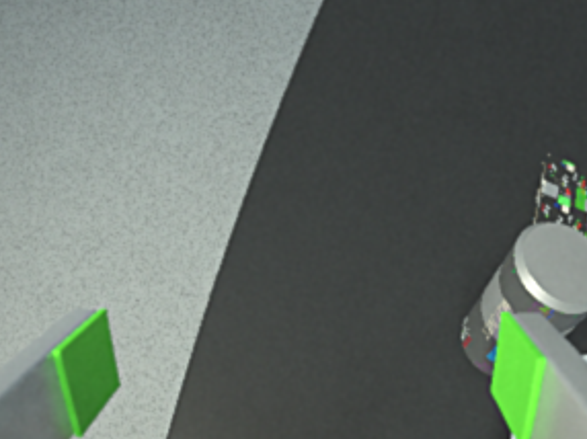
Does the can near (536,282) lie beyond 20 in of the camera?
No
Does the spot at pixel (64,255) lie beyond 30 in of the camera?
Yes
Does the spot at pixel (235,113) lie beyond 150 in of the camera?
No
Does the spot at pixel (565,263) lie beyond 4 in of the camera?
Yes
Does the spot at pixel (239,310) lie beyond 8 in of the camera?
Yes
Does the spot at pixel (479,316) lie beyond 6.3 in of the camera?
Yes
